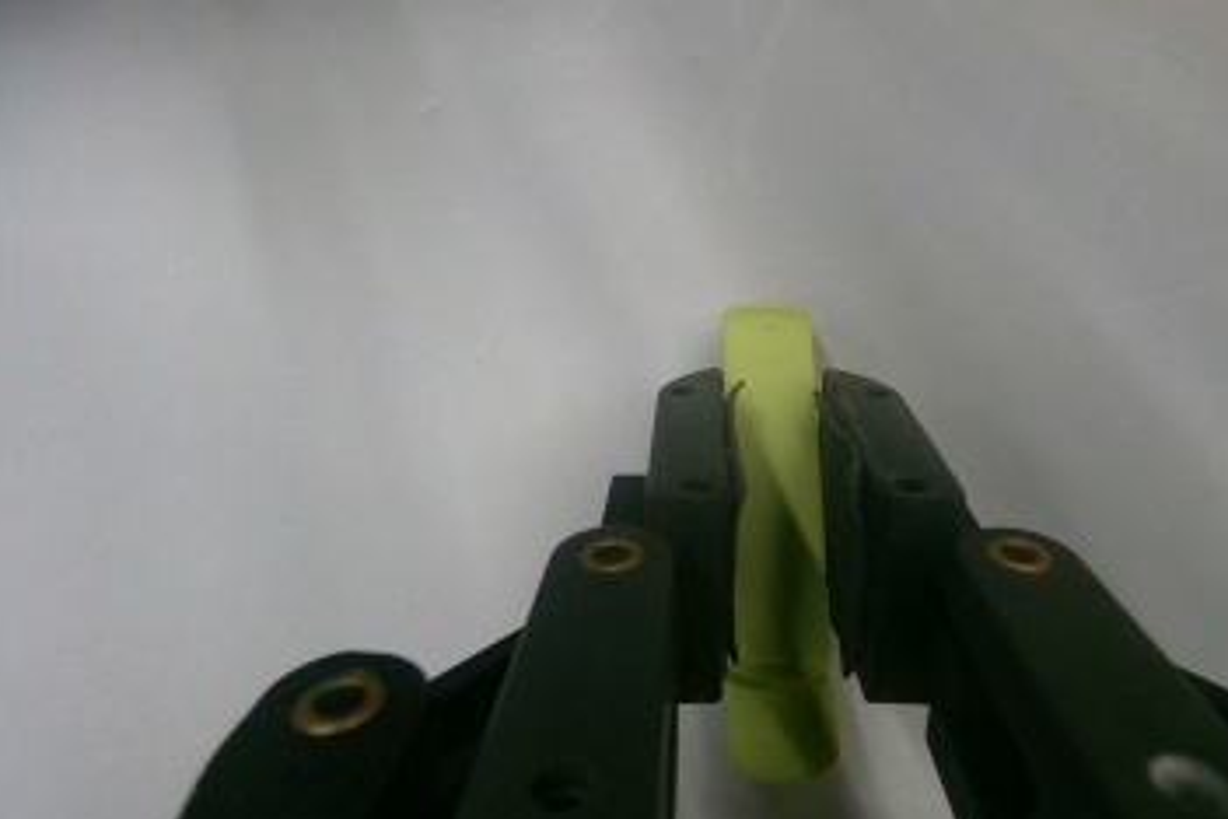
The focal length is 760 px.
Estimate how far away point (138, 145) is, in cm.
14.3
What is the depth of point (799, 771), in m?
0.082
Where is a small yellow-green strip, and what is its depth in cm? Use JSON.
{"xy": [771, 369], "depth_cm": 9.7}
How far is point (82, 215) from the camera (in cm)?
13.5
